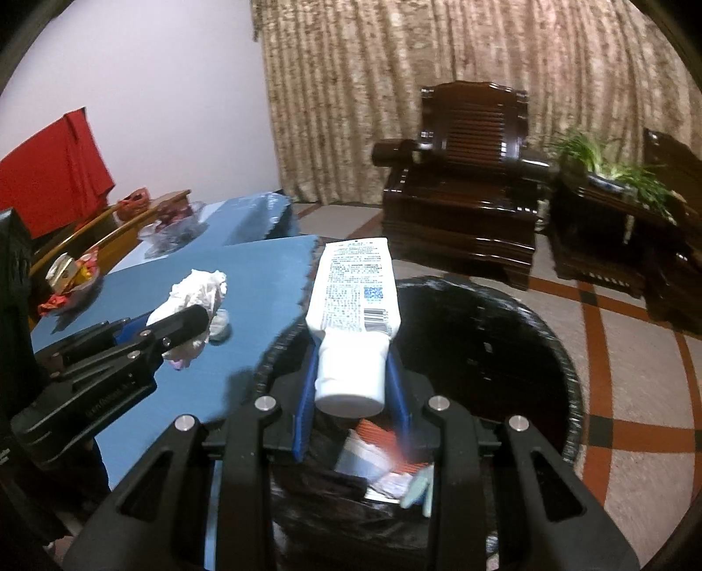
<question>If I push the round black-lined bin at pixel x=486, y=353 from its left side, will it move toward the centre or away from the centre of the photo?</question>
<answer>Away from the centre</answer>
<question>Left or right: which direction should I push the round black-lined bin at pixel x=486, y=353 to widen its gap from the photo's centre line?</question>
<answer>Right</answer>
